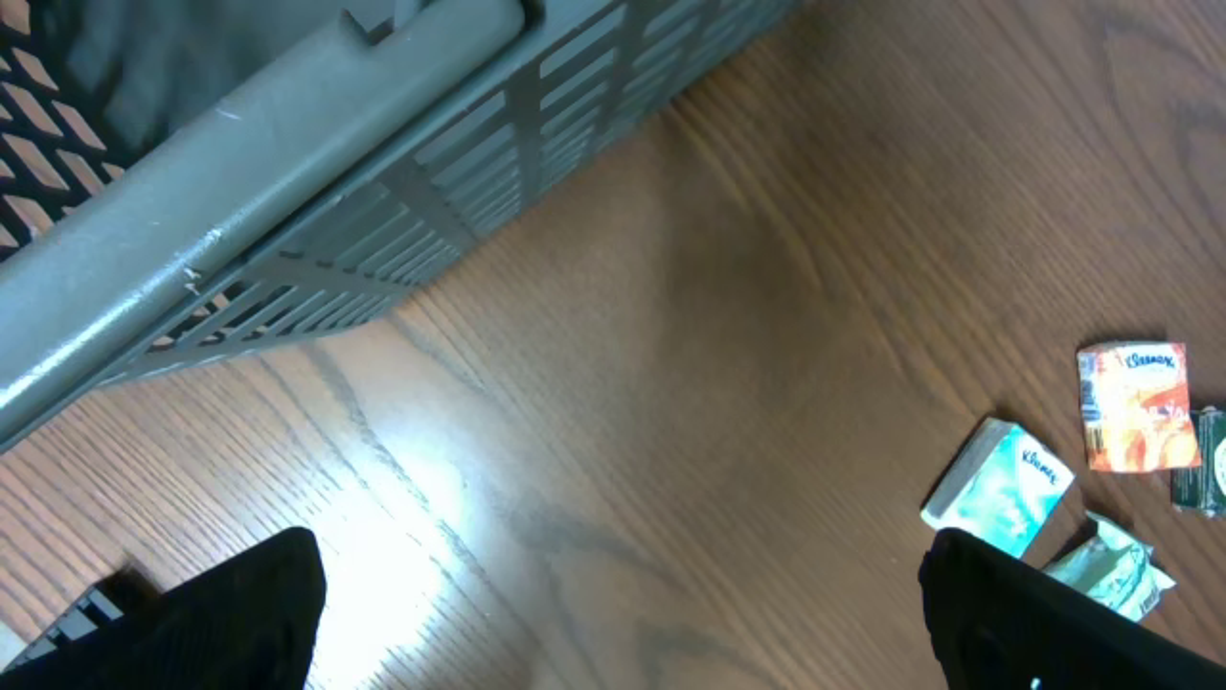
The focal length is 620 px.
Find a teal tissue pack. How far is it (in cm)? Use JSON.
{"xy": [1002, 487], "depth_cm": 34.4}
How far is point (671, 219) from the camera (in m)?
0.359
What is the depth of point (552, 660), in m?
0.350
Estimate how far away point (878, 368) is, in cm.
37.0
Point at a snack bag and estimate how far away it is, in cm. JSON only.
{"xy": [1135, 372], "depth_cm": 35.4}
